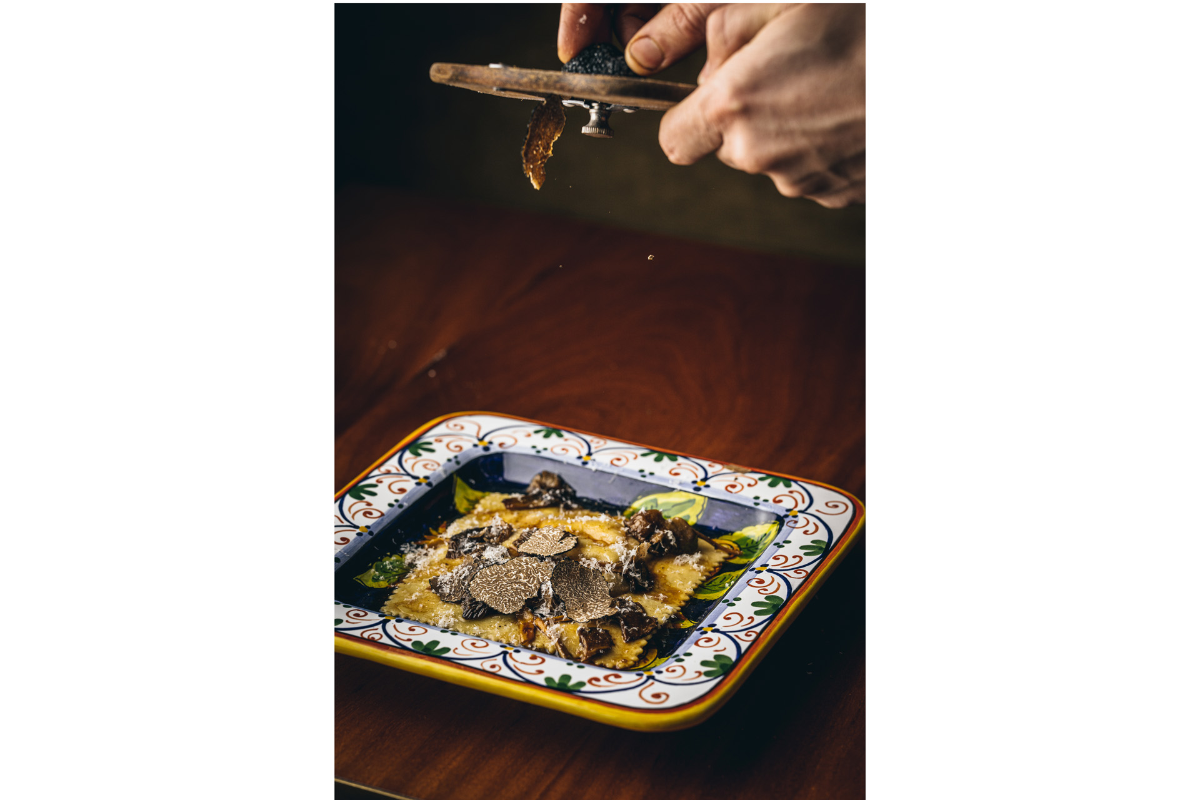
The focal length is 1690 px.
Measured from the camera, the black truffle at column 600, row 61 is 84.9 centimeters away.
In camera coordinates, the truffle slicer at column 567, row 89 has a depth of 82.5 centimeters.
From the black truffle at column 600, row 61 to the falling truffle shaving at column 542, row 138 it is 5.4 centimeters.
The z-distance from the camera to the falling truffle shaving at column 542, row 138 is 87.8 centimeters.
Pixel column 834, row 645 has a depth from the camera of 92.1 centimeters.
When pixel column 408, row 557 and pixel column 833, row 127 are compared by camera distance, the farther is pixel column 408, row 557.
From where the picture was taken, pixel column 680, row 599 is about 91.7 centimeters away.
In the real scene, pixel column 408, row 557 and the truffle slicer at column 567, row 89 are separated by 28.1 centimeters, point to point.
